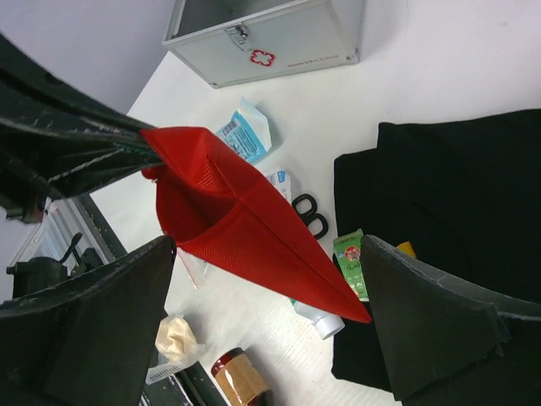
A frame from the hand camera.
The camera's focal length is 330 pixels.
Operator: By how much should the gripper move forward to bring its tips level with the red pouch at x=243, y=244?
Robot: 0.6 cm
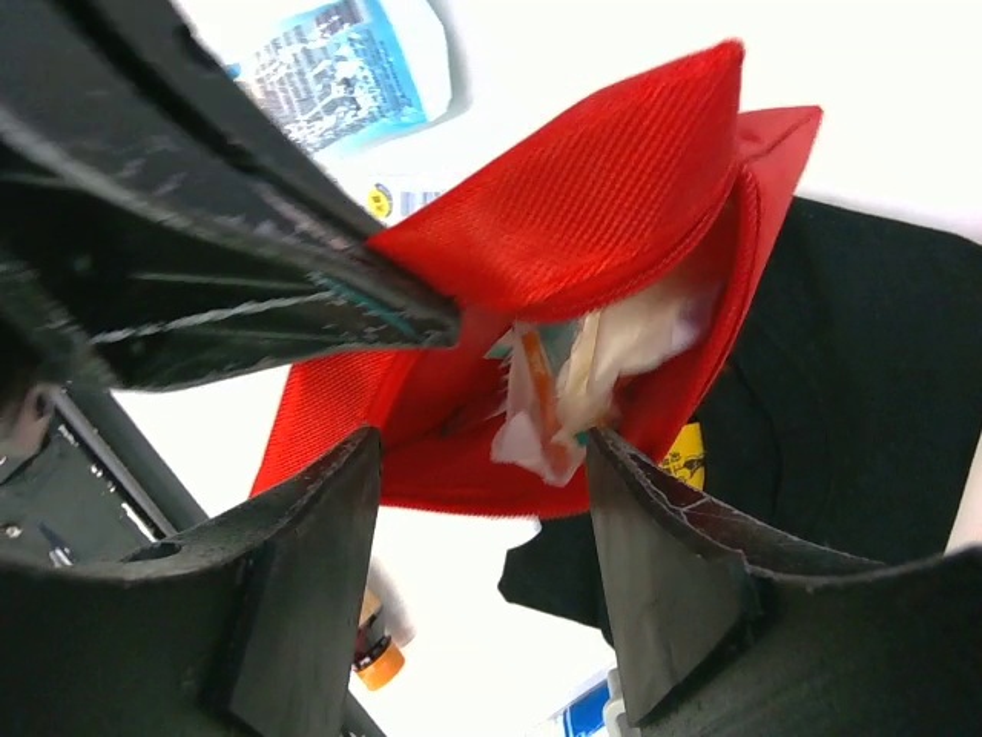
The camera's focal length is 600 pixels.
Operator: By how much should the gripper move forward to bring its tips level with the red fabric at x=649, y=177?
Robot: 0.8 cm
